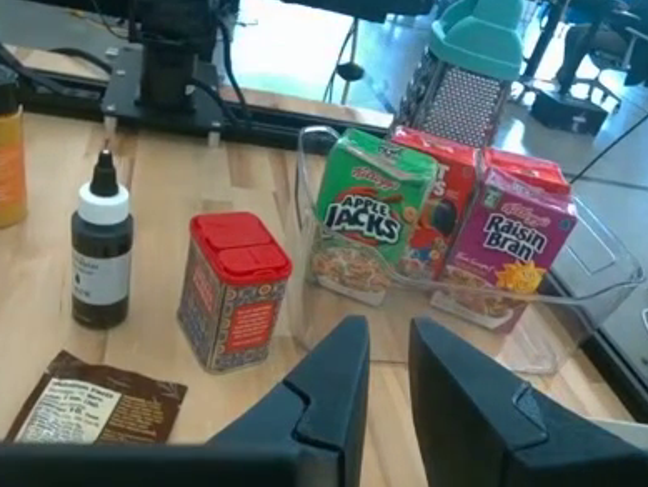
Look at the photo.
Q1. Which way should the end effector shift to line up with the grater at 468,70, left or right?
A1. right

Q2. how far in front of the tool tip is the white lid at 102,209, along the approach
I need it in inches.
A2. 7.6in

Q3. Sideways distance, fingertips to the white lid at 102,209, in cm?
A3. 14.8cm to the left

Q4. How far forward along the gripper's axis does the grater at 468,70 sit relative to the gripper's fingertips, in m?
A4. 0.391m

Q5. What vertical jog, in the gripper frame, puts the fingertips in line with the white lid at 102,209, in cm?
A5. 3.3cm down

